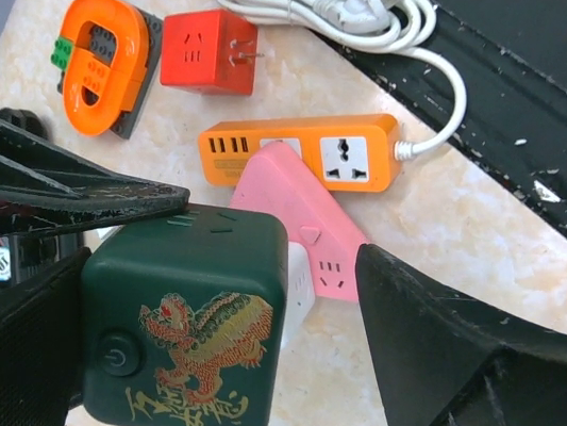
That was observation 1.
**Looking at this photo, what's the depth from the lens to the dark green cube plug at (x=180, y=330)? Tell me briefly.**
12.3 cm or so.

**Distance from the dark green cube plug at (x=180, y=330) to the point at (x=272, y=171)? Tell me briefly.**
Straight line: 21.6 cm.

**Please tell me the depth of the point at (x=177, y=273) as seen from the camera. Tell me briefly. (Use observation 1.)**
Close to 11.9 cm.

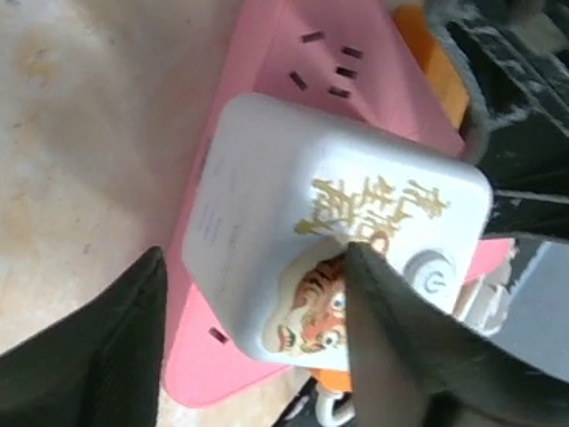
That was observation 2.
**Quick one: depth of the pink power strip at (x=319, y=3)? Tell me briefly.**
The pink power strip at (x=319, y=3) sits about 19.3 cm away.

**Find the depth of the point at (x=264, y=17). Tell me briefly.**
About 19.3 cm from the camera.

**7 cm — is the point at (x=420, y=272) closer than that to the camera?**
No

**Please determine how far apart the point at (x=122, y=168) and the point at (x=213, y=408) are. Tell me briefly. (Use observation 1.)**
I'd say 40.1 cm.

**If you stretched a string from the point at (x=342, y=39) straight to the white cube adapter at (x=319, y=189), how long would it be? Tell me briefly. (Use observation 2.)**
Approximately 7.2 cm.

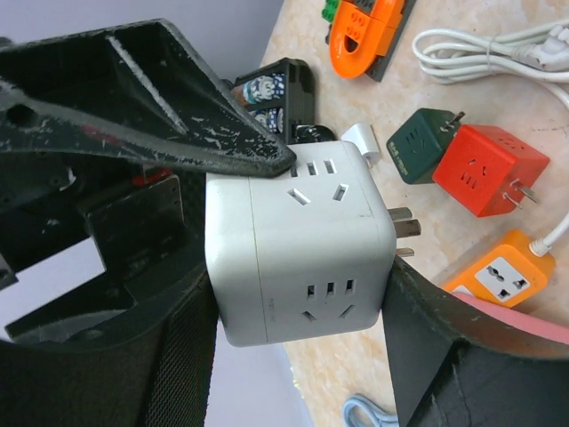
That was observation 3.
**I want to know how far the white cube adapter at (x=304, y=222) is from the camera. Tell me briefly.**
Estimated at 11.4 cm.

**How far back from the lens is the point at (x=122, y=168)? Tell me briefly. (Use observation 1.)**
Looks like 48.5 cm.

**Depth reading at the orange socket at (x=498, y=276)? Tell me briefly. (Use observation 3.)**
Its depth is about 32.8 cm.

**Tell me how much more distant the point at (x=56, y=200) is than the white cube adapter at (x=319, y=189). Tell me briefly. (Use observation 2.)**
4.8 cm.

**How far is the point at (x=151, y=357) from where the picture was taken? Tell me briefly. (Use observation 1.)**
Roughly 12.5 cm.

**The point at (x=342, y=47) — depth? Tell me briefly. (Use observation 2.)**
About 19.9 cm.

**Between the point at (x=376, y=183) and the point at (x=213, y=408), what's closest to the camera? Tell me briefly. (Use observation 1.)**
The nearer one is the point at (x=213, y=408).

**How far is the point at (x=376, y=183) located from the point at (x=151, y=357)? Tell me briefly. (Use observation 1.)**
roughly 23.8 cm

